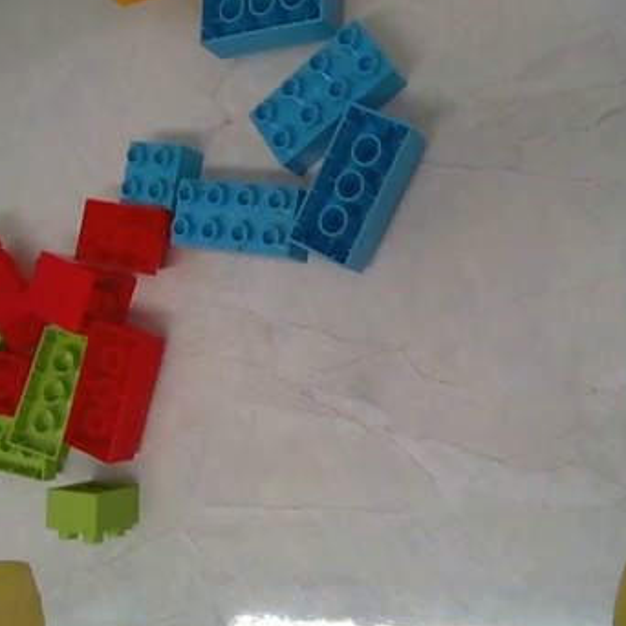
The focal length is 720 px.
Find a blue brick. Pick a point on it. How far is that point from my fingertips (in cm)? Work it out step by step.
Where the fingertips would meet: pixel (325, 596), depth ≈ 9.3 cm
Blue brick: pixel (299, 116), depth ≈ 31.0 cm
Forward = object depth - fingertip depth = 31.0 - 9.3 = 21.7 cm
Right of the fingertips ≈ -0.8 cm
Down from the fingertips ≈ -12.5 cm
Distance = sqrt(forward^2 + right^2 + down^2) = sqrt(21.7^2 + (-0.8)^2 + (-12.5)^2) = 25.1 cm
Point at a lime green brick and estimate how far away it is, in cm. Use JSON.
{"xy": [43, 412], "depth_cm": 36.9}
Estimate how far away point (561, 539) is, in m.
0.277
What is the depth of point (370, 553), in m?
0.309
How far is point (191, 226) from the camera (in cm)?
33.2
